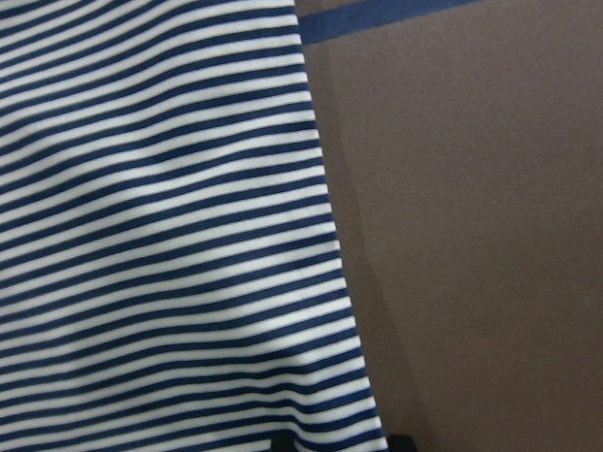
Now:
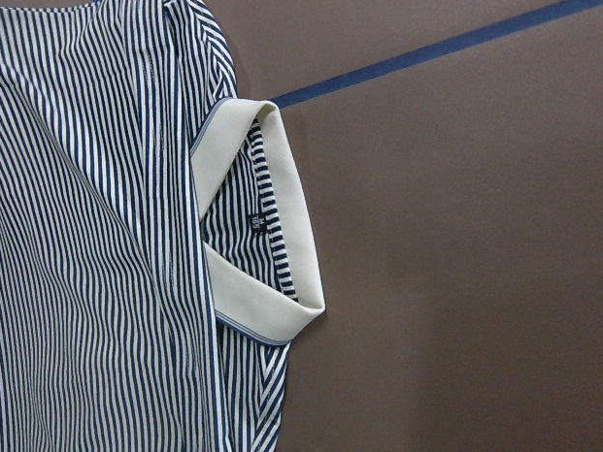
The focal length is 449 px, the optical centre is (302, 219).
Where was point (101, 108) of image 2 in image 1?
out of view
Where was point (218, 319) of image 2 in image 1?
out of view
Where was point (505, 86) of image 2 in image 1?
[583, 81]
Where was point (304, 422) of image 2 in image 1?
out of view
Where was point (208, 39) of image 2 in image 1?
out of view
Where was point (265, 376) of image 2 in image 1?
out of view
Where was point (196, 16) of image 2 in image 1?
out of view
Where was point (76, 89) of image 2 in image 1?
out of view
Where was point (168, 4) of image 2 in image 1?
out of view
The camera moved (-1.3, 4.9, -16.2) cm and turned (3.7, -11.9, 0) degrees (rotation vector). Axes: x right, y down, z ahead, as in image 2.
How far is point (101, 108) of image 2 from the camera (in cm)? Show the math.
Same point in image 1: out of view, so can't triangulate
Depth by eye: about 39.3 cm
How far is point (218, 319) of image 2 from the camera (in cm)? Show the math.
Same point in image 1: out of view, so can't triangulate
Depth by eye: about 33.6 cm
